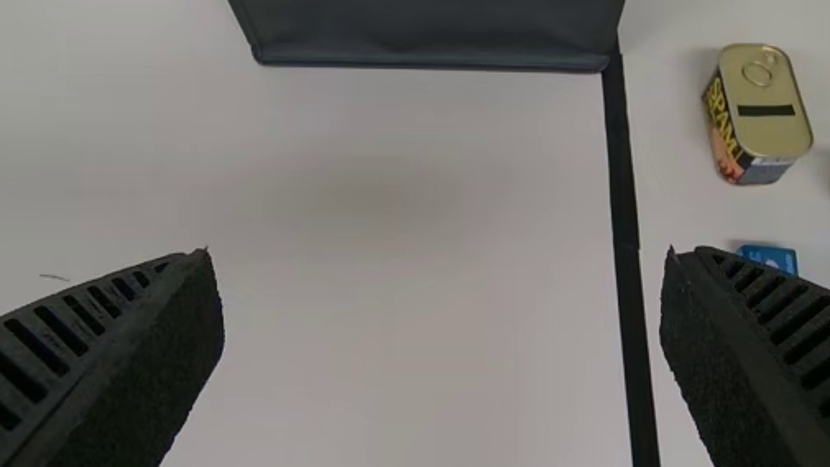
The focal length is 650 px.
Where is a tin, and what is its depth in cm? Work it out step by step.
Location: (755, 107)
Edge pixels: (738, 45), (772, 181)
Apparent size = sqrt((772 - 738)^2 + (181 - 45)^2) = 140 px
Physical size: about 10.9 cm
Depth = focal length * physical size / apparent size = 650 * 10.9 / 140 = 50.6 cm
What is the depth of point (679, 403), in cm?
42.6
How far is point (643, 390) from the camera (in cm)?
42.9
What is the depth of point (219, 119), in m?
0.509
